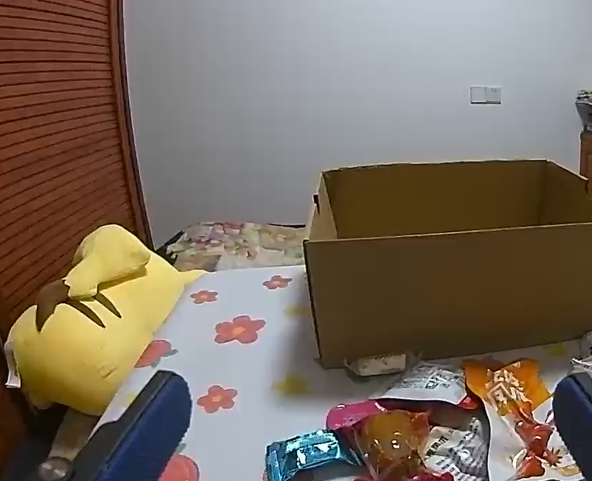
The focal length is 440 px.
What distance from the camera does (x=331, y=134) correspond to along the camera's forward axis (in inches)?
86.27

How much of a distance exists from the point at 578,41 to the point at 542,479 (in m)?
2.492

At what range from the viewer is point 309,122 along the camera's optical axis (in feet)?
7.141

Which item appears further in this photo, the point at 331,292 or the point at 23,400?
the point at 23,400

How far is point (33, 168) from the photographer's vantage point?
0.838 metres

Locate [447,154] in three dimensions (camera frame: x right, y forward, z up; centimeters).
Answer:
(78.5, 217.0, 45.9)

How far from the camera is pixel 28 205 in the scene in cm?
81.8

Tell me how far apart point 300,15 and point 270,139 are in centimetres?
66.2

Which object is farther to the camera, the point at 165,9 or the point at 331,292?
the point at 165,9

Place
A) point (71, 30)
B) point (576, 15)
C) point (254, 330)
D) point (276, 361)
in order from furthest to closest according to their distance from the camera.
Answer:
point (576, 15) > point (71, 30) > point (254, 330) > point (276, 361)

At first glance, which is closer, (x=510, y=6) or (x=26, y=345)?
(x=26, y=345)

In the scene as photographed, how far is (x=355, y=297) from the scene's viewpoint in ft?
1.118

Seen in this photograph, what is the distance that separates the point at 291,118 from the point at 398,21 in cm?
73.9

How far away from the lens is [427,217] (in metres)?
0.546

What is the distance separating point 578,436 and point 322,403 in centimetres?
27.1

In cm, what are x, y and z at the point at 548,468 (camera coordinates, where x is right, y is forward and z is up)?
(14.0, 19.5, -13.4)

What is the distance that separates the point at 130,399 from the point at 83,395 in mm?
269

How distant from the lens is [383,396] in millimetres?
314

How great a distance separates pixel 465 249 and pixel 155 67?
7.360 ft

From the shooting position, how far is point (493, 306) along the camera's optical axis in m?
0.333

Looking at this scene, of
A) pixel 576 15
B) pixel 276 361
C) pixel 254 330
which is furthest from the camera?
pixel 576 15

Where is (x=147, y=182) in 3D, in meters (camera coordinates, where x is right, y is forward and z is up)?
(-0.850, 2.368, 0.326)

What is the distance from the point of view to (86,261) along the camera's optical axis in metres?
0.700
